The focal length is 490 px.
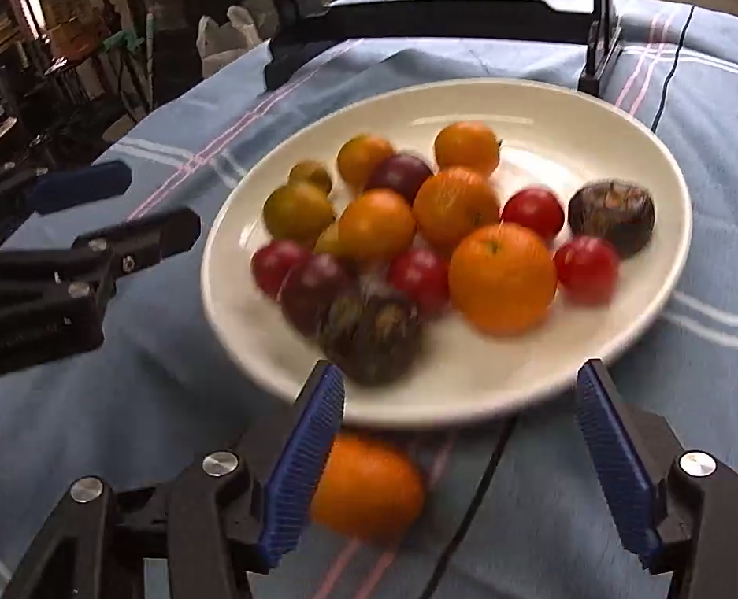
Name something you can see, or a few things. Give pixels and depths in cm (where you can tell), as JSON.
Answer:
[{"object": "white plate", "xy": [459, 97], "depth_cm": 31.4}, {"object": "black cable", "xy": [474, 507]}, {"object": "red tomato", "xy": [587, 264], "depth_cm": 18.5}, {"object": "small green-yellow fruit", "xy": [311, 174], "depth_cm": 27.8}]

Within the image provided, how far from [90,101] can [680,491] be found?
3695 mm

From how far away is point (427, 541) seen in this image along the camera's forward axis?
6.42 inches

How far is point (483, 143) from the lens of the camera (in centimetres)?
25.5

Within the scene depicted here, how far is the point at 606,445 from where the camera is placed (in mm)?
90

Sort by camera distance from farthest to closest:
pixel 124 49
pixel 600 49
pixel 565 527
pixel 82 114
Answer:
pixel 82 114 > pixel 124 49 > pixel 600 49 > pixel 565 527

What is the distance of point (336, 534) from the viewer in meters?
0.17

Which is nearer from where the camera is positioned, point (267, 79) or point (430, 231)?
point (430, 231)

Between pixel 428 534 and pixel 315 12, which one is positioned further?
pixel 315 12

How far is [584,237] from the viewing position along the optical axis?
0.19m

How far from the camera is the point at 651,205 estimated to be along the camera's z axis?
19.6 cm

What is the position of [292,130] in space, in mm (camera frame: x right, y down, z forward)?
(-68, -140, 390)

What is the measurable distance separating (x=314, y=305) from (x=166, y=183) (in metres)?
0.26

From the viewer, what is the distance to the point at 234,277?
25.2cm

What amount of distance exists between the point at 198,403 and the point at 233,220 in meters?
0.11

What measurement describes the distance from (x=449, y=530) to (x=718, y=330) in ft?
0.48

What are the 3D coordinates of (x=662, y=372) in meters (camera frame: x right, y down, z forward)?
(0.120, 0.034, 0.174)

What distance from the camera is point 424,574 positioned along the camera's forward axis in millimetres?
155
